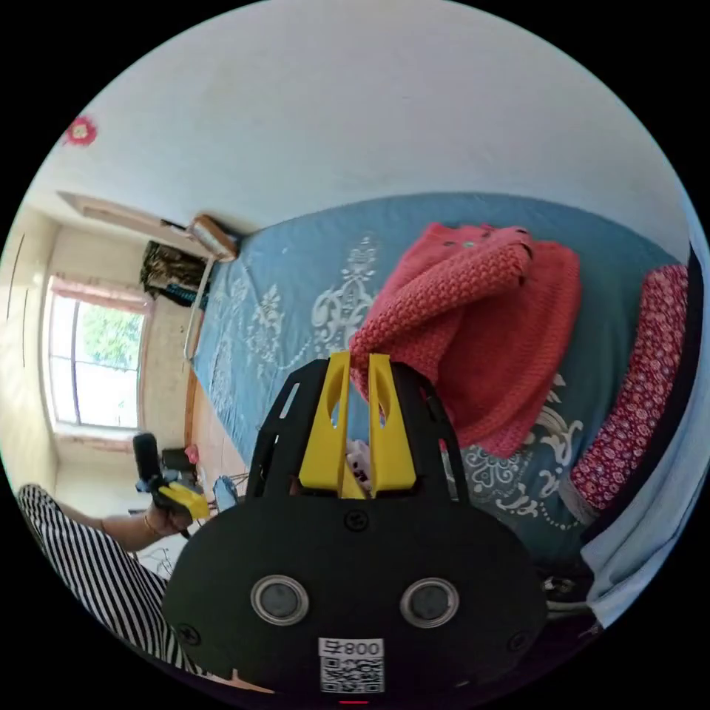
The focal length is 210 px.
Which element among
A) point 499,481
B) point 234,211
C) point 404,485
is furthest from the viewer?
point 234,211

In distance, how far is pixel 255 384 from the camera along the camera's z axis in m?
0.71

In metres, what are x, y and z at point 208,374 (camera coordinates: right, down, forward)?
(-0.910, 0.080, 1.065)

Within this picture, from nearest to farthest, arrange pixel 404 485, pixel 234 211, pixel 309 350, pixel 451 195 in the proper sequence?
pixel 404 485
pixel 451 195
pixel 309 350
pixel 234 211

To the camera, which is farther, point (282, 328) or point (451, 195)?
point (282, 328)

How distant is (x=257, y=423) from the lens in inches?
26.50

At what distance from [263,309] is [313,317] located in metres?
0.32

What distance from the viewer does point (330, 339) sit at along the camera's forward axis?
49.4 centimetres

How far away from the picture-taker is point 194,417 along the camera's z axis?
10.396 ft

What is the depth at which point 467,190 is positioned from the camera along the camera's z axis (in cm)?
31.1

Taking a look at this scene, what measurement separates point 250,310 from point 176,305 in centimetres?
304.9

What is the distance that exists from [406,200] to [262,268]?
2.133 ft

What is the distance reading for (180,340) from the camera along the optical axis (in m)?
2.73

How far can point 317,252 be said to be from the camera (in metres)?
0.56

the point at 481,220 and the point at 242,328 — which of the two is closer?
the point at 481,220

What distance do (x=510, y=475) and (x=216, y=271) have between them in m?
1.83

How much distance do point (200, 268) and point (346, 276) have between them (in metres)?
2.63

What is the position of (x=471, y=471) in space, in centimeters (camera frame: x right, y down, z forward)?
(18.5, 17.9, 27.9)

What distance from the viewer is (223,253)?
3.582 feet

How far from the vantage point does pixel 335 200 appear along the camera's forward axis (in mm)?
523

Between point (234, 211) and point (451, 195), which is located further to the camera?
point (234, 211)

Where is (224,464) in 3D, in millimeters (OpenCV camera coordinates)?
(-1727, 1325, 2156)

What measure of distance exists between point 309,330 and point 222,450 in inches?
104.55
